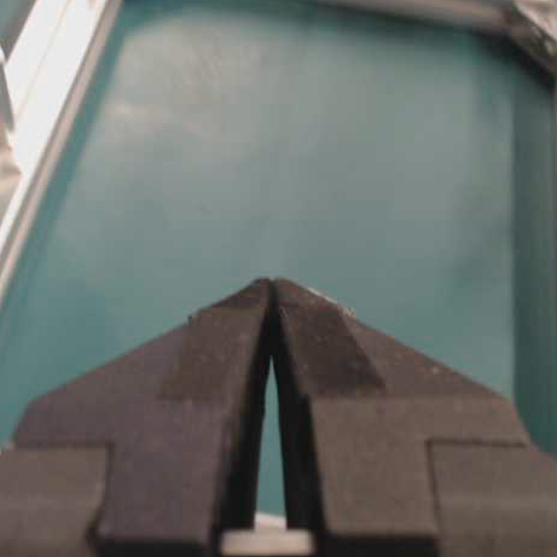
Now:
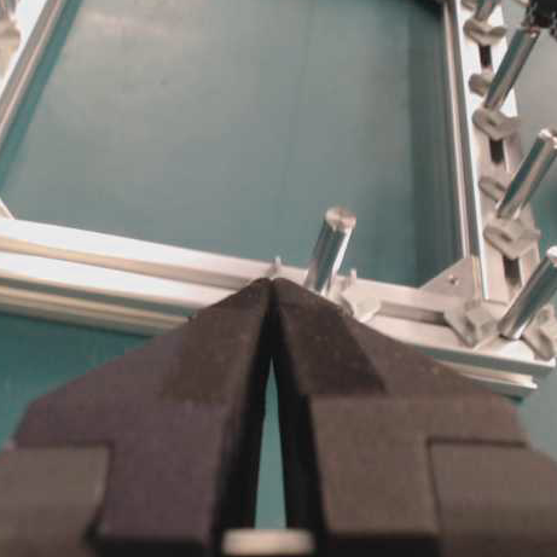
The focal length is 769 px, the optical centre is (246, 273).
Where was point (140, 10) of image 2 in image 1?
[177, 96]
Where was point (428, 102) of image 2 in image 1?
[535, 226]
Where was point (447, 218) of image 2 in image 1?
[556, 412]
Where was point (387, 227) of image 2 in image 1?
hidden
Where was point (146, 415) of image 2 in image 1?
on the gripper
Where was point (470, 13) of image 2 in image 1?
out of view
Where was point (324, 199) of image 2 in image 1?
hidden
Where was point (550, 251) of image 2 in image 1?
out of view
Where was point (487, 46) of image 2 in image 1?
out of view
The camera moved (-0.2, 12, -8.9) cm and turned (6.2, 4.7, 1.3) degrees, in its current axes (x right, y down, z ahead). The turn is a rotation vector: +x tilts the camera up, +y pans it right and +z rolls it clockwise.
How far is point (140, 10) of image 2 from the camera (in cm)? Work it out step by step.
Match in image 1: (177, 96)
Lens distortion: small
Without the rotation = (177, 96) rotated by (-6.2, -4.7, -1.3) degrees = (112, 183)
Disparity in y = 183 - 10 = 173 px
Pixels from centre = 183 - 273 = -90 px
Depth = (focal length × move down - pixels from centre × move ahead) / disparity = (769 × 12 - (-90) × (-8.9)) / 173 = (9228 - 801) / 173 = 8427 / 173 = 48.7 cm
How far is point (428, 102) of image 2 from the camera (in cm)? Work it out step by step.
Match in image 1: (535, 226)
Lens distortion: small
Without the rotation = (535, 226) rotated by (-6.2, -4.7, -1.3) degrees = (465, 304)
Disparity in y = 304 - 102 = 202 px
Pixels from centre = 304 - 273 = 31 px
Depth = (focal length × move down - pixels from centre × move ahead) / disparity = (769 × 12 - 31 × (-8.9)) / 202 = (9228 - (-275.9)) / 202 = 9503.9 / 202 = 47.0 cm
